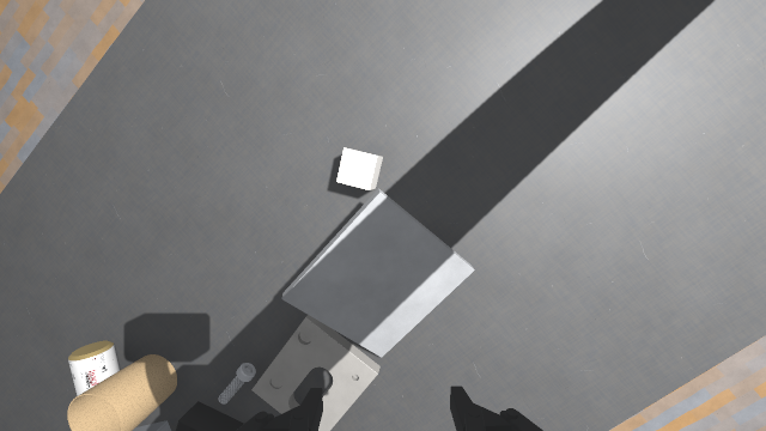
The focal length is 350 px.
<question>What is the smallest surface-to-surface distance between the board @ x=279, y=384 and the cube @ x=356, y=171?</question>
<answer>0.190 metres</answer>
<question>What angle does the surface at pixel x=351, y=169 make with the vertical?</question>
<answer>90°</answer>
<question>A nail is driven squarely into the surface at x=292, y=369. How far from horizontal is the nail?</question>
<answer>90°</answer>
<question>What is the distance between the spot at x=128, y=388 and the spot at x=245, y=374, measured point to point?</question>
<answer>0.149 metres</answer>
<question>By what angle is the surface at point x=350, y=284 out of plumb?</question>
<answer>67°</answer>
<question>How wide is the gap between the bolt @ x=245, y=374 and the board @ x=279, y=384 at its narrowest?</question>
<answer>0.009 metres</answer>
